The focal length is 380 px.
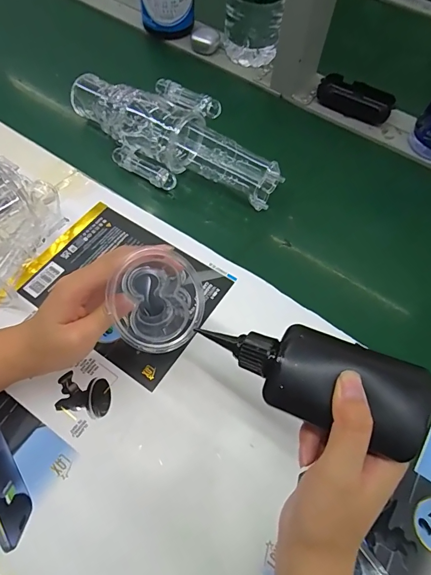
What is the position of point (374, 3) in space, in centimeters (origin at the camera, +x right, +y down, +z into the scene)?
(31.8, -56.7, 76.0)

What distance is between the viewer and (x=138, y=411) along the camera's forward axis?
35.0 cm

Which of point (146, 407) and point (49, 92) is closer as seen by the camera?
point (146, 407)

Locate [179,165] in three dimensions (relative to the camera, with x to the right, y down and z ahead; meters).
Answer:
(-0.046, -0.157, 0.491)

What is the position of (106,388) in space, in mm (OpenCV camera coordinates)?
(-103, 96, 362)

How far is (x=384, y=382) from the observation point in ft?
0.728

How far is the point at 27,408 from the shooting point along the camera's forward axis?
347mm

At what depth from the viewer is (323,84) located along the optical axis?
56.6cm

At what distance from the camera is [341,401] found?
0.695ft

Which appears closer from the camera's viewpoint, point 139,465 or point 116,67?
point 139,465

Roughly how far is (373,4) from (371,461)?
89.2 cm

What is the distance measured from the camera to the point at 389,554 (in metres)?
0.310

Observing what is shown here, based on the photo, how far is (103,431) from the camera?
341mm

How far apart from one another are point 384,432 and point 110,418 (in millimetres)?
236

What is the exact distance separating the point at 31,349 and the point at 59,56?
775mm

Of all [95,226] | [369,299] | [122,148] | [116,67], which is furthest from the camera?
[116,67]

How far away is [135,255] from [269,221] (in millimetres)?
262

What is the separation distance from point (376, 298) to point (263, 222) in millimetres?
303

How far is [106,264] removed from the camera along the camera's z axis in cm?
27.5

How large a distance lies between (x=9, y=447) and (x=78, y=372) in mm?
82

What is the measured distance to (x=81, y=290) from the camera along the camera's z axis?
0.901 ft

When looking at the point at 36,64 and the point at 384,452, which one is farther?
the point at 36,64

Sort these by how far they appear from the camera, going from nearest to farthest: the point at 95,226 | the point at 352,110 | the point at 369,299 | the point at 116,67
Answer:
the point at 95,226, the point at 352,110, the point at 369,299, the point at 116,67
